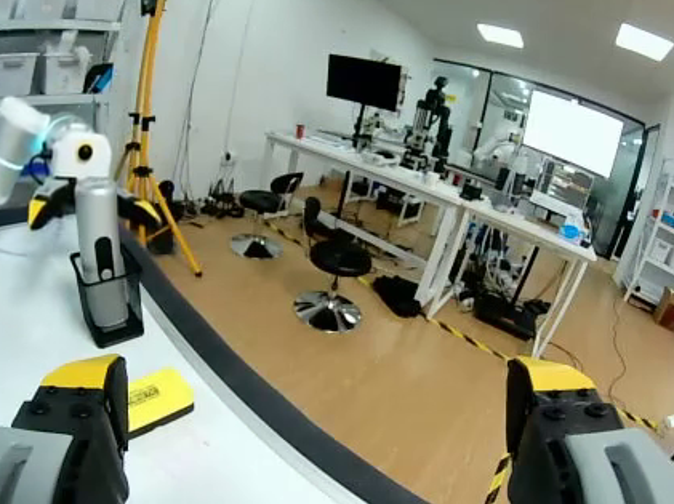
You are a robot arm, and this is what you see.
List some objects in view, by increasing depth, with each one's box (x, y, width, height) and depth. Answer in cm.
1. yellow whiteboard eraser: [128, 368, 66, 70]; 26.7 cm
2. white storage bin: [43, 53, 45, 41]; 130.3 cm
3. white projection screen: [524, 91, 99, 87]; 151.5 cm
4. white long desk: [259, 133, 204, 173]; 171.9 cm
5. black stool: [231, 173, 72, 86]; 230.3 cm
6. black monitor: [327, 54, 75, 56]; 231.6 cm

